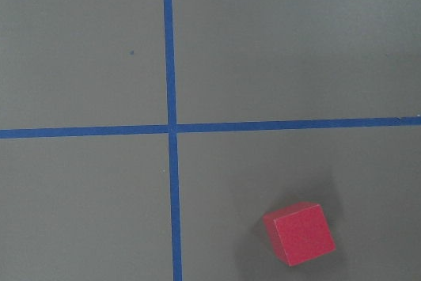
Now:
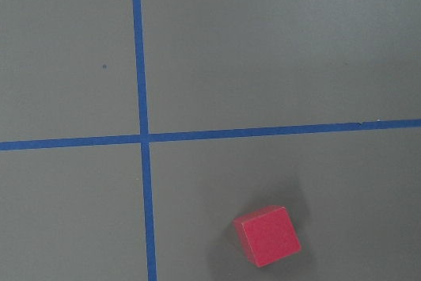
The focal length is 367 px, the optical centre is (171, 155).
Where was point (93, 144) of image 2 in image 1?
[119, 133]
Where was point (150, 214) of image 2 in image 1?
[177, 207]
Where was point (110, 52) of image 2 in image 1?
[138, 38]
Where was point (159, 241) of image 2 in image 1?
[185, 236]
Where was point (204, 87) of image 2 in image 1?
[236, 76]
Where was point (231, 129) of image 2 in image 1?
[263, 121]
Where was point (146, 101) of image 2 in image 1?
[175, 90]
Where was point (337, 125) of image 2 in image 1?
[375, 119]
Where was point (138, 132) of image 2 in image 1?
[165, 122]
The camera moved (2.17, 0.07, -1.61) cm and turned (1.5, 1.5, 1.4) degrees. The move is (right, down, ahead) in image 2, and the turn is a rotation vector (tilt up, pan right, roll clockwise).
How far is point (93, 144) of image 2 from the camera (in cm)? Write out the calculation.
Match in image 1: (119, 133)
Lens distortion: small
With the camera's turn undone = (119, 133) rotated by (-1.5, -1.5, -1.4) degrees = (109, 144)
Disparity in x = 109 - 93 = 16 px
Pixels from centre = 109 - 171 = -62 px
Depth = (focal length × move right - pixels from centre × move ahead) / disparity = (367 × 2.17 - (-62) × (-1.61)) / 16 = (796.39 - 99.82) / 16 = 696.57 / 16 = 43.5 cm
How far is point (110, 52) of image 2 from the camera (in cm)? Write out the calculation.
Match in image 1: (138, 38)
Lens distortion: small
With the camera's turn undone = (138, 38) rotated by (-1.5, -1.5, -1.4) degrees = (126, 49)
Disparity in x = 126 - 110 = 16 px
Pixels from centre = 126 - 171 = -45 px
Depth = (focal length × move right - pixels from centre × move ahead) / disparity = (367 × 2.17 - (-45) × (-1.61)) / 16 = (796.39 - 72.45) / 16 = 723.94 / 16 = 45.2 cm
